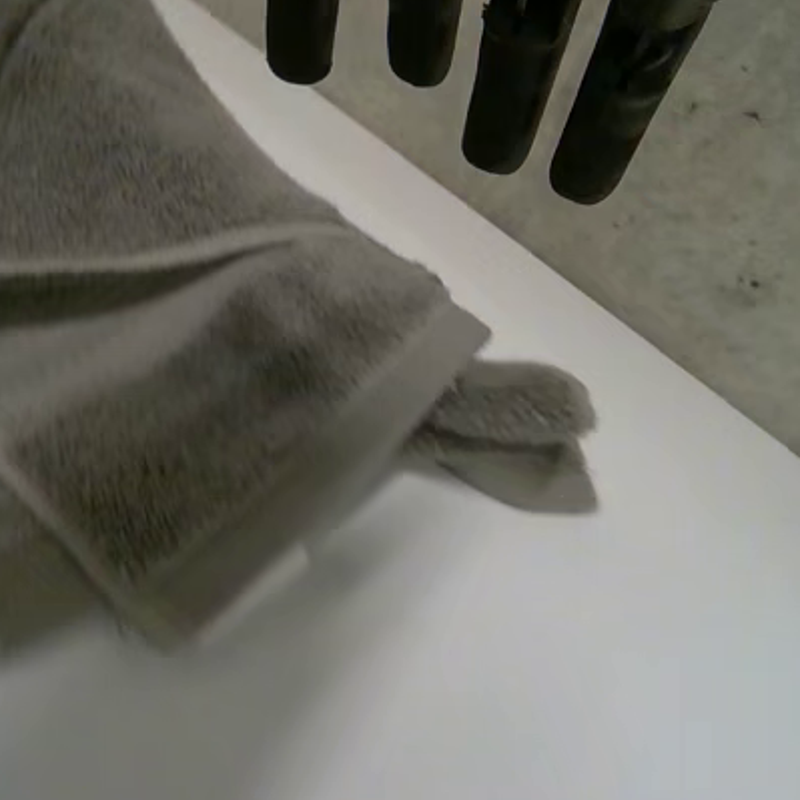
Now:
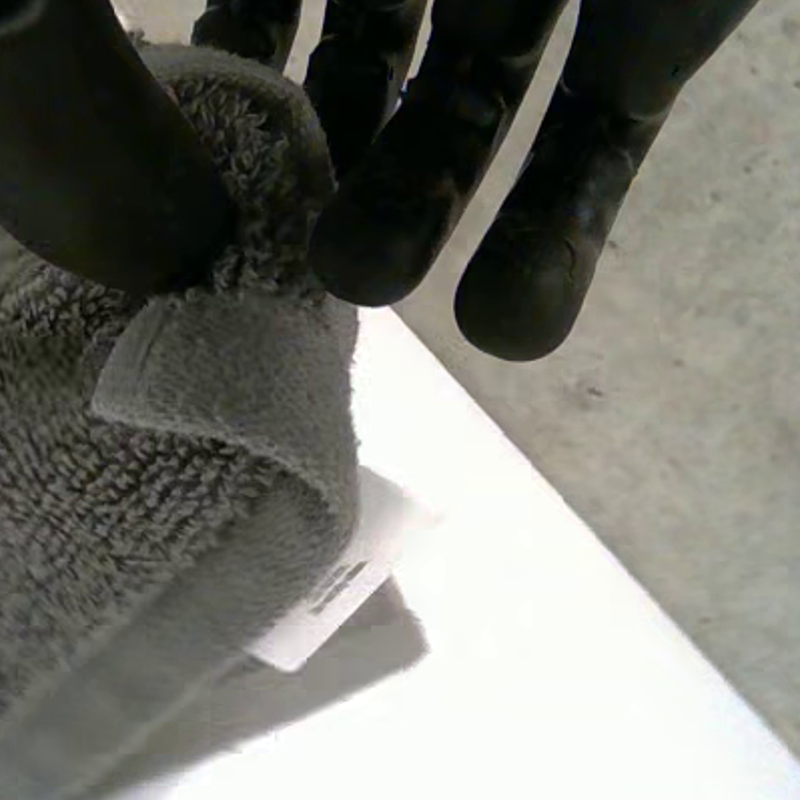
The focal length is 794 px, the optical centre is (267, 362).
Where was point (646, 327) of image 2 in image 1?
out of view
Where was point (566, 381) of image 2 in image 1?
[722, 279]
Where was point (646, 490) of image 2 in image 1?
out of view
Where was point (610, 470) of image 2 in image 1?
[789, 369]
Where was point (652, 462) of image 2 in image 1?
out of view
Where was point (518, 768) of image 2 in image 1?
[764, 703]
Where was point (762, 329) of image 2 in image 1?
out of view
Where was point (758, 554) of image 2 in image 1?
out of view
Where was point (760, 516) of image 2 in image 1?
out of view
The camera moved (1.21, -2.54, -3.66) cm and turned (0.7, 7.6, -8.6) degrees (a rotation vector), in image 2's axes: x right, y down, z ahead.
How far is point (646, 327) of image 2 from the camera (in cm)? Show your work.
In image 1: out of view, so can't triangulate
Depth by eye ≈ 60.9 cm
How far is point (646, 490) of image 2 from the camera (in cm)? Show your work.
In image 1: out of view, so can't triangulate
Depth by eye ≈ 61.8 cm
